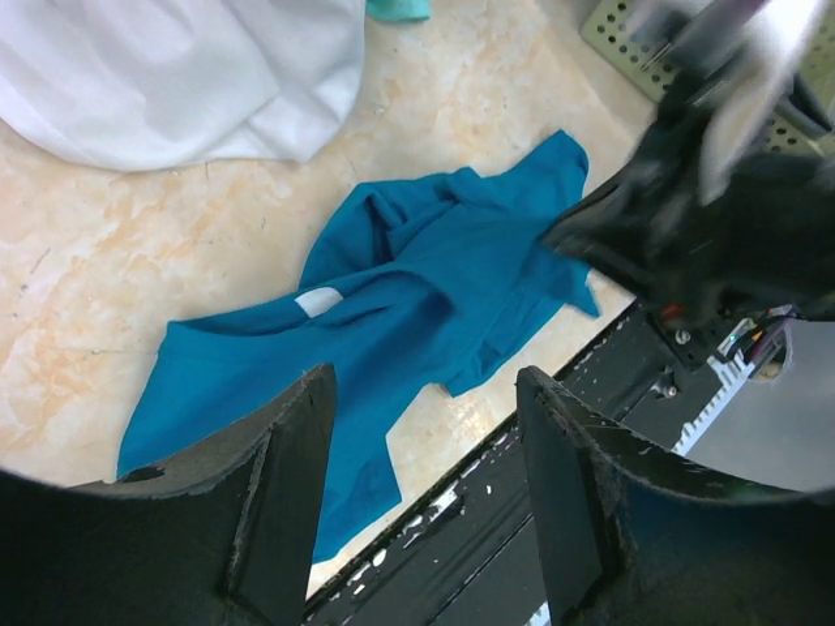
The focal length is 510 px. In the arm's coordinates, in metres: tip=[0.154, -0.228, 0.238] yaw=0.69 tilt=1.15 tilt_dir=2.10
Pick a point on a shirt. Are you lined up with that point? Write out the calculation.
Shirt: at (431, 274)
Going straight down, the gripper lands at: (325, 416)
Gap right in the image ~ 0.052 m
Gap up in the image ~ 0.085 m
Image right, in the arm's axes = (cos(yaw), sin(yaw)) = (cos(0.69), sin(0.69)) = (0.771, 0.637)
Image up, in the arm's axes = (-sin(yaw), cos(yaw)) = (-0.637, 0.771)
Move = gap right * image right + gap up * image up = 0.052 * (0.771, 0.637) + 0.085 * (-0.637, 0.771) = (-0.014, 0.099) m
New position = tip + move = (0.154, -0.228) + (-0.014, 0.099) = (0.140, -0.129) m
Distance to move = sqrt((-0.014)**2 + 0.099**2) = 0.100 m
Lined up (within 0.02 m)? 0.100 >= 0.02, so no
